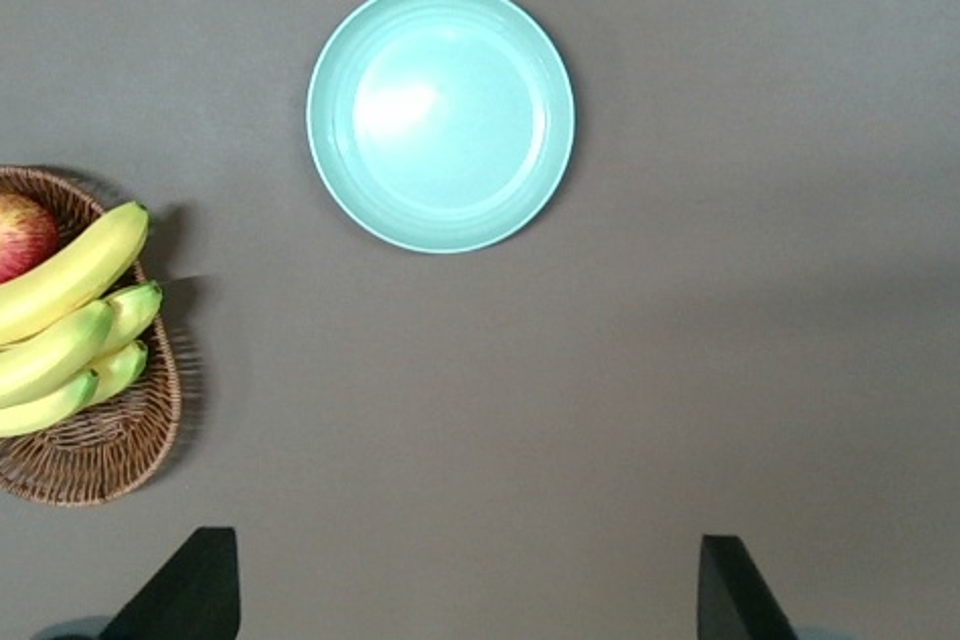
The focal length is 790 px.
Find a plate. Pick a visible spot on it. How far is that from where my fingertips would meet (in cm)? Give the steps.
Where the fingertips would meet: at (469, 581), depth ≈ 16.4 cm
Plate: at (438, 104), depth ≈ 59.5 cm
Ahead = object depth - fingertip depth = 59.5 - 16.4 = 43.1 cm
Right of the fingertips ≈ -5.0 cm
Down from the fingertips ≈ -19.9 cm
Total distance = √(ahead² + right² + down²) = √(43.1² + (-5.0)² + (-19.9)²) = 47.7 cm
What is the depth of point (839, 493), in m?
0.658
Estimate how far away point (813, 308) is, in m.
0.628
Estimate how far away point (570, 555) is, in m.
0.673
